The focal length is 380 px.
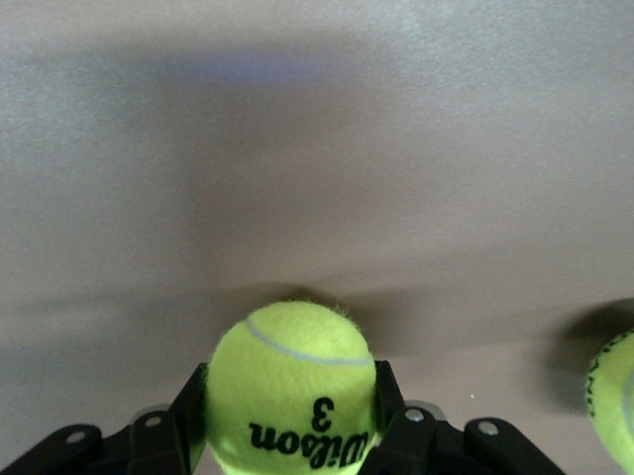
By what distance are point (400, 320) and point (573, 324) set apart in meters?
0.08

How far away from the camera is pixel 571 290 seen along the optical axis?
161mm

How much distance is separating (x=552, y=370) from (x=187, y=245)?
0.574ft

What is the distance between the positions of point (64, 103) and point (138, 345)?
0.11 meters

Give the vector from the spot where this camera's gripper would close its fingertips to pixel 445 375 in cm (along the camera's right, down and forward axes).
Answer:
(7.0, 0.5, 1.7)

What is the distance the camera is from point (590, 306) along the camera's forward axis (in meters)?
0.16

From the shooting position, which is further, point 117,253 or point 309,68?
point 117,253

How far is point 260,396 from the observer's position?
113mm

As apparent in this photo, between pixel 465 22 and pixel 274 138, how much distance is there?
0.237ft

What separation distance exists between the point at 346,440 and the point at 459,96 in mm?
118

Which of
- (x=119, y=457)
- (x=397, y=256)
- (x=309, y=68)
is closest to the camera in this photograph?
(x=119, y=457)

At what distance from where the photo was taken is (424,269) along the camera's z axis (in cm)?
15.8

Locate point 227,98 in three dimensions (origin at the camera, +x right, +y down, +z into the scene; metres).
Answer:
(-0.032, -0.048, 0.131)

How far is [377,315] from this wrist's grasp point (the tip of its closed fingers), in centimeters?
4.5

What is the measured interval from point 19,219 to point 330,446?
0.477ft

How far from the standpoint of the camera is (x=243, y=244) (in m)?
0.15

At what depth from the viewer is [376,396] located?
134mm

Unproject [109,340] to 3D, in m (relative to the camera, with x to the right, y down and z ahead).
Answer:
(-0.096, 0.047, 0.174)

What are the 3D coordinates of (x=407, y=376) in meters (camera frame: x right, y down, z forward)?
(0.042, 0.065, 0.181)

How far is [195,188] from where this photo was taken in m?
0.14

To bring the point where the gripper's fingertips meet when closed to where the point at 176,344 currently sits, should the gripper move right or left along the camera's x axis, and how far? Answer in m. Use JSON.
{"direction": "left", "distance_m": 0.054}

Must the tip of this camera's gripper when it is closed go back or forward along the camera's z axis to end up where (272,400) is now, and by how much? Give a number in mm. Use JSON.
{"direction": "back", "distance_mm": 51}

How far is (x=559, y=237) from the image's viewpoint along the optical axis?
0.15 m

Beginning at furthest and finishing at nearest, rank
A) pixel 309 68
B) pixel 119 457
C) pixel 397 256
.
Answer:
pixel 397 256
pixel 309 68
pixel 119 457

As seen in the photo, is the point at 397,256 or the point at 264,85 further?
the point at 397,256

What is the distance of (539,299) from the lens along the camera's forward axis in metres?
0.16
